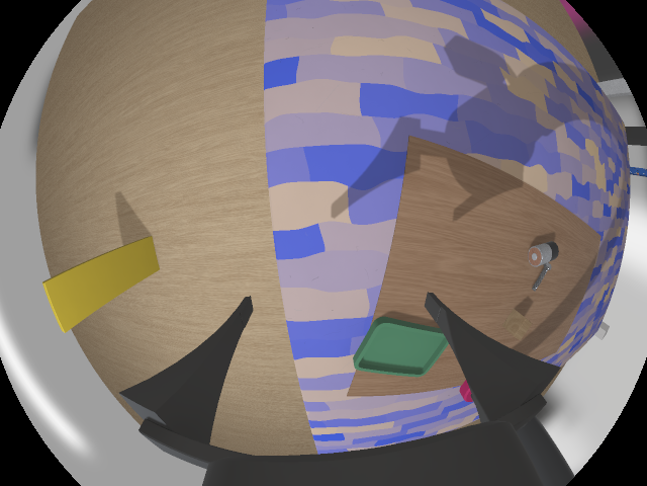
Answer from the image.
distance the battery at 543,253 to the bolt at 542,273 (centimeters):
5.9
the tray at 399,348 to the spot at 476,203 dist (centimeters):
17.4
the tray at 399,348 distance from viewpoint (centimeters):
20.8
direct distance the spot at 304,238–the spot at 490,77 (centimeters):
27.7
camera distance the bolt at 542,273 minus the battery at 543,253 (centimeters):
2.6
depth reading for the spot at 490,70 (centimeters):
13.1
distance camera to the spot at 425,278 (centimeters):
18.9
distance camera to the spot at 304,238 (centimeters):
18.1
